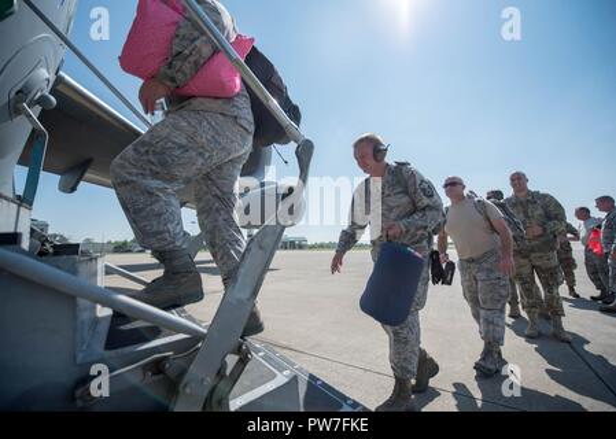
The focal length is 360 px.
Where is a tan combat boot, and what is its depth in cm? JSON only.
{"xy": [173, 281], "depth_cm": 159.0}
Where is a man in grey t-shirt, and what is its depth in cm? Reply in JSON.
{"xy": [480, 266], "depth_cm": 313.2}
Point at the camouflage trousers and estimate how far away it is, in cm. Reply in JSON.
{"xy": [184, 169], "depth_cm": 164.5}
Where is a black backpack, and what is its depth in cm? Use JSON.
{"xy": [261, 111], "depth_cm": 201.2}
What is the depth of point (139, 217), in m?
1.571
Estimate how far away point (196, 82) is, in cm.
166.5
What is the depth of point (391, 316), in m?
2.026
